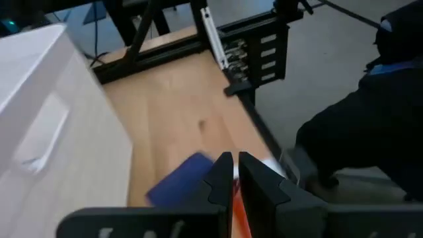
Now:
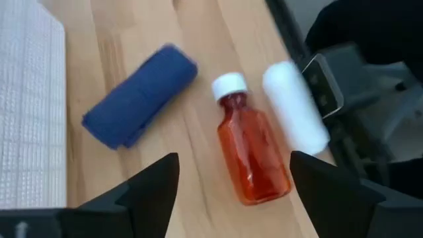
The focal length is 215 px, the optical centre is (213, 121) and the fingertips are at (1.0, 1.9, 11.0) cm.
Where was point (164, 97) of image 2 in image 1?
[196, 179]
